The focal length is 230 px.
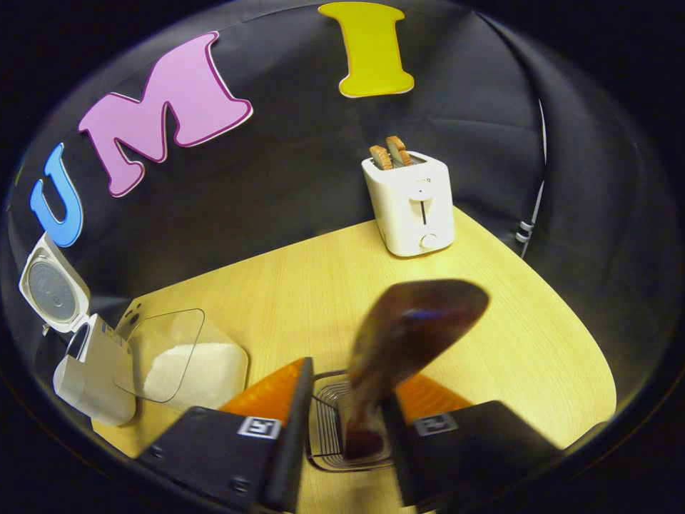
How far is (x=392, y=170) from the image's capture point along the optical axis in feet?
1.078

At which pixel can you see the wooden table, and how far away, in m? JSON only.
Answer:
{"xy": [519, 343], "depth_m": 0.194}

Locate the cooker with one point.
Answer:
(90,374)

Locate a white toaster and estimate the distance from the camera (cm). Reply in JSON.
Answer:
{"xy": [412, 203], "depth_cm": 32.4}

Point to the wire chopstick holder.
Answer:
(327,427)

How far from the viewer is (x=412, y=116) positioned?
0.379m

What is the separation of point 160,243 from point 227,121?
372mm

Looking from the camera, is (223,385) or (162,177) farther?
(162,177)

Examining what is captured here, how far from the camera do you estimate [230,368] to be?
25.4 cm

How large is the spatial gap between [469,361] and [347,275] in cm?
26.0

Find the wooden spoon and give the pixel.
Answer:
(408, 324)

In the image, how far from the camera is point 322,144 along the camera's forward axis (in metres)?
0.396

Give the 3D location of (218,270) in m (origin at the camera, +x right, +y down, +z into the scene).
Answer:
(-0.337, 0.039, 0.562)

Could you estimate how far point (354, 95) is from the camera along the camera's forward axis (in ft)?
1.077

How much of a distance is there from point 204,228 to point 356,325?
41.2 cm

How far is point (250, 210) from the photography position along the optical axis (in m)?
0.464

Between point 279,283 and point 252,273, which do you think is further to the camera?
point 252,273

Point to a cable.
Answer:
[537,198]

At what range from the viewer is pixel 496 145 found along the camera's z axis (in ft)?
1.247

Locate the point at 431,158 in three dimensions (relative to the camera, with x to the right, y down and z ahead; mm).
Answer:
(152, -190, 339)

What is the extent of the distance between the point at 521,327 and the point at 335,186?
44.9cm

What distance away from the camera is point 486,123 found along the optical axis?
35.1 cm

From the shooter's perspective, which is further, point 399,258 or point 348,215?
point 348,215
